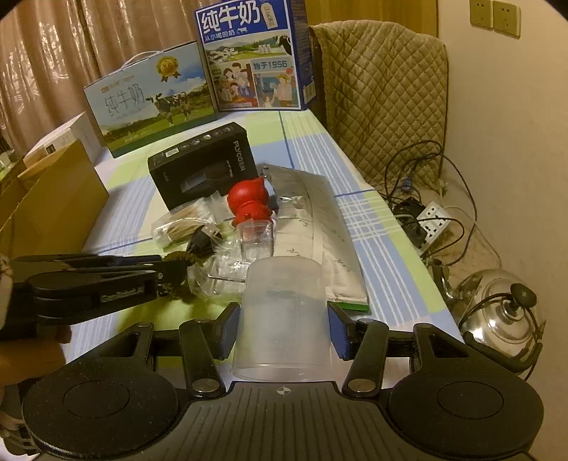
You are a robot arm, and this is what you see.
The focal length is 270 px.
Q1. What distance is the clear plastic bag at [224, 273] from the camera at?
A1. 214 mm.

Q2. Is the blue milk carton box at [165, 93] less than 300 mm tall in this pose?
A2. Yep.

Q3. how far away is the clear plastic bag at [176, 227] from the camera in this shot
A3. 284 mm.

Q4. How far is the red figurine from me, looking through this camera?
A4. 277 mm.

